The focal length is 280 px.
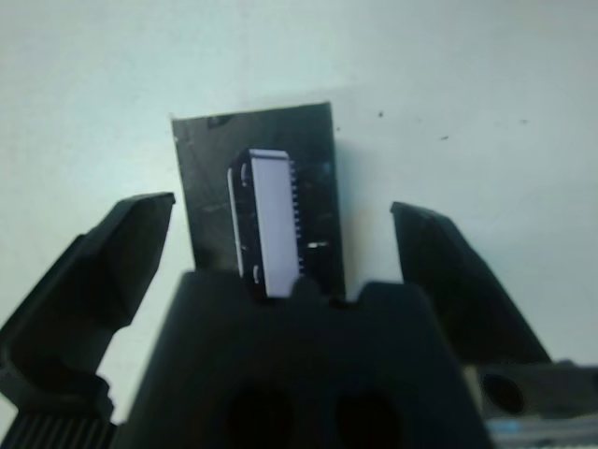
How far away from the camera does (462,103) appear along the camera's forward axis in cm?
14.0

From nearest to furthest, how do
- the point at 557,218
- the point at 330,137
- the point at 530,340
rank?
the point at 530,340
the point at 330,137
the point at 557,218

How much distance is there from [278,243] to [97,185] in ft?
0.393

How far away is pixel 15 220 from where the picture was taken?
161 millimetres

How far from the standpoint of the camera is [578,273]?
133mm

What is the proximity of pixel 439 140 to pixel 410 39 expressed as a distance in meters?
0.055

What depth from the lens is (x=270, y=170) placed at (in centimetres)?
10.3

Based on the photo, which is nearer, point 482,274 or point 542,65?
point 482,274

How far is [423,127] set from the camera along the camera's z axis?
0.461 feet

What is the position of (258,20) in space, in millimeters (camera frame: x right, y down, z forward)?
(-14, -112, 148)

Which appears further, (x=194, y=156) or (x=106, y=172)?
(x=106, y=172)

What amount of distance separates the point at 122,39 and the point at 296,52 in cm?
10.1

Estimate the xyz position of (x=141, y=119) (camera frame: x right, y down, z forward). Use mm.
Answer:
(-81, -61, 155)

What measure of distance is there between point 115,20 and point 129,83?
40 mm

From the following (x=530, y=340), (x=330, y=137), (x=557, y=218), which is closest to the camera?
(x=530, y=340)

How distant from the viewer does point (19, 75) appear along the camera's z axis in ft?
0.535

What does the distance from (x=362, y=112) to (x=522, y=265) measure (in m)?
0.111

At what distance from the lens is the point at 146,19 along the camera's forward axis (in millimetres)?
155

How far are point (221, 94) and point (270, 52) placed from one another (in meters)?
0.034

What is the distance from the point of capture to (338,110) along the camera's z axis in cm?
14.4

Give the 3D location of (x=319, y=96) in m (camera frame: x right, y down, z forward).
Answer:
(0.018, -0.068, 0.145)

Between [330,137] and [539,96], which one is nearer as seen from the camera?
[330,137]

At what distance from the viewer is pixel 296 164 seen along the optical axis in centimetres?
10.3
